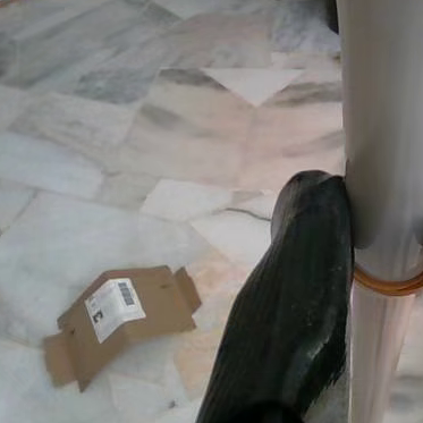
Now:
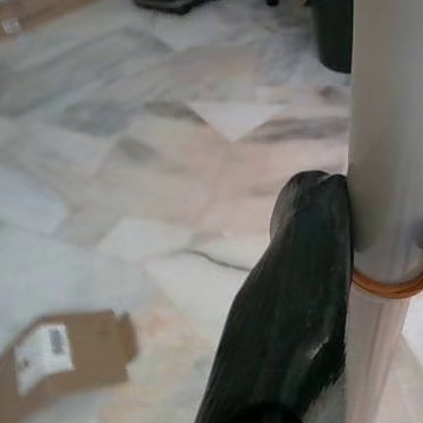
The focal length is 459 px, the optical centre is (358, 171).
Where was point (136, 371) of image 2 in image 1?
[202, 319]
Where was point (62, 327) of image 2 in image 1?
[128, 280]
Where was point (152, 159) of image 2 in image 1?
[179, 124]
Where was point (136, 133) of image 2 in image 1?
[157, 100]
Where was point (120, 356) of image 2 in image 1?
[184, 306]
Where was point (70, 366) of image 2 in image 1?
[143, 315]
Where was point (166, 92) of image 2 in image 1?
[180, 59]
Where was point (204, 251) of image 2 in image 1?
[247, 208]
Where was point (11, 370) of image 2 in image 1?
[86, 321]
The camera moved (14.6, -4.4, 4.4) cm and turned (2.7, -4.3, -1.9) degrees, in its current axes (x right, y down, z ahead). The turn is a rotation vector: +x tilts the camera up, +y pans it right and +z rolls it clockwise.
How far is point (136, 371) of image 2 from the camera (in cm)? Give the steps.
In image 1: (202, 319)
Lens distortion: small
Without the rotation = (202, 319) rotated by (-2.7, 4.3, 1.9) degrees = (232, 335)
Disparity in x = 232 - 136 = 96 px
Pixels from centre = 232 - 358 = -126 px
Depth = (focal length * move right - pixels from centre * move ahead) / disparity = (459 * 14.6 - (-126) * 4.4) / 96 = (6701.4 - (-554.4)) / 96 = 7255.8 / 96 = 75.6 cm
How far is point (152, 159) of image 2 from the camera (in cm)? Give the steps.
In image 1: (179, 124)
Lens distortion: small
Without the rotation = (179, 124) rotated by (-2.7, 4.3, 1.9) degrees = (219, 142)
Disparity in x = 219 - 152 = 67 px
Pixels from centre = 219 - 358 = -139 px
Depth = (focal length * move right - pixels from centre * move ahead) / disparity = (459 * 14.6 - (-139) * 4.4) / 67 = (6701.4 - (-611.6)) / 67 = 7313 / 67 = 109.1 cm
